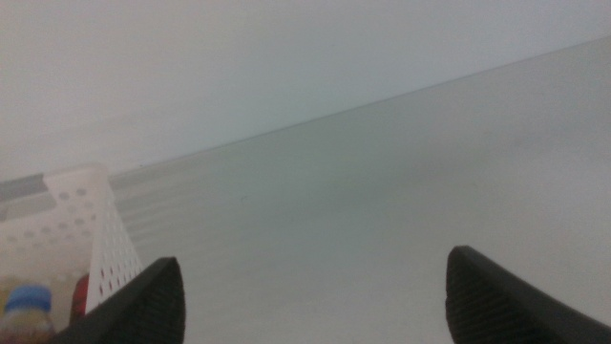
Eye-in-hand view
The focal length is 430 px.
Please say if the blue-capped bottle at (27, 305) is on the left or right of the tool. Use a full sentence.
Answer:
Horizontally, the blue-capped bottle at (27, 305) is offset from the gripper to the left.
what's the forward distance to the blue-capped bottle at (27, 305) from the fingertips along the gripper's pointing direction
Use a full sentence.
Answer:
Only counting the approach direction, the blue-capped bottle at (27, 305) is forward of the fingertip plane by 18.2 centimetres.
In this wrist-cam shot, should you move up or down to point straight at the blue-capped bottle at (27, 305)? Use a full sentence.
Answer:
Going by the hand-eye camera, the hand must shift toward the blue-capped bottle at (27, 305) down.
